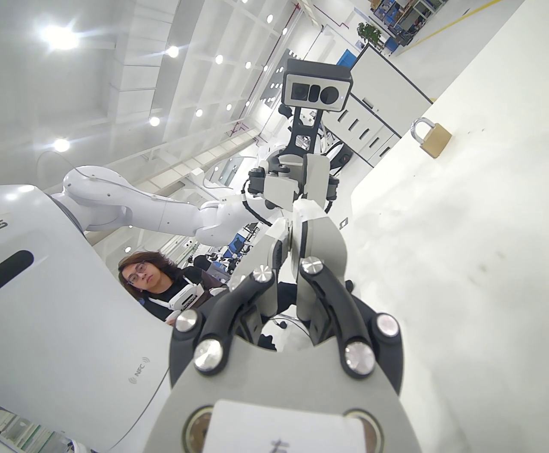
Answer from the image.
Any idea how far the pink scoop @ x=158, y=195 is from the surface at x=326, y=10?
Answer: I can't tell, because I don't see any pink scoop.
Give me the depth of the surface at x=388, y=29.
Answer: Roughly 4.44 m.
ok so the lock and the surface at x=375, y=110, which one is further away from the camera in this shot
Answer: The surface at x=375, y=110.
